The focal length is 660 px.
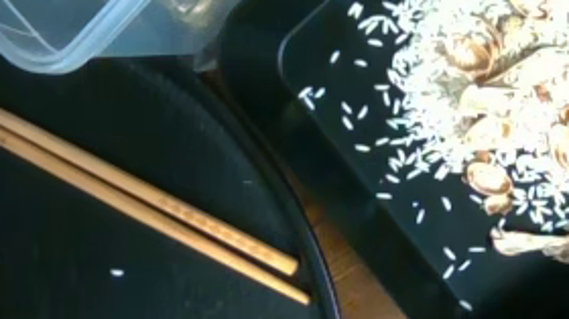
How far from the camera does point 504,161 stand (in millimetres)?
271

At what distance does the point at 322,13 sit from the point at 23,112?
161 millimetres

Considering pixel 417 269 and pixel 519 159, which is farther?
pixel 417 269

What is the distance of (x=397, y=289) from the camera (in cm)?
27.6

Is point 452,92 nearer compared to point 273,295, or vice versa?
point 452,92

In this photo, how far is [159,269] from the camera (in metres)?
0.340

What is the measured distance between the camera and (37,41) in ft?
0.740

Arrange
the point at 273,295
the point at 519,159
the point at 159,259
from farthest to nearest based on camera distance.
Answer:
the point at 159,259 > the point at 273,295 > the point at 519,159

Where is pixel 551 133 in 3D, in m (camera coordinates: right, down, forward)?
(0.111, -0.012, 0.261)

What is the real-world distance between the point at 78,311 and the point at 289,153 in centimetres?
14.9

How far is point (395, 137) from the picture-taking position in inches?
11.37

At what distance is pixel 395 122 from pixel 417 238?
53mm

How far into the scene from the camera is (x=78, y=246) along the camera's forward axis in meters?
0.355

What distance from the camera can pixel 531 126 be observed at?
263mm

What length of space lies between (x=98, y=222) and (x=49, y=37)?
13.9 cm

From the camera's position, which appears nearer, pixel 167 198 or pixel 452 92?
pixel 452 92

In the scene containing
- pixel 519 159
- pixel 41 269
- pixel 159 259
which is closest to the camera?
pixel 519 159

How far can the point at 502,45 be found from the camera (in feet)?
0.866

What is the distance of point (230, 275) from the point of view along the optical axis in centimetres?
32.5

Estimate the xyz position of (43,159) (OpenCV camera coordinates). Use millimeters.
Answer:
(-115, 1, 353)

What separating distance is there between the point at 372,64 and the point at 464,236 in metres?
0.086

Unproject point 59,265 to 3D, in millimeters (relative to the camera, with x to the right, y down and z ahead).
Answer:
(-111, 55, 360)

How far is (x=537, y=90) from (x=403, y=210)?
79 mm
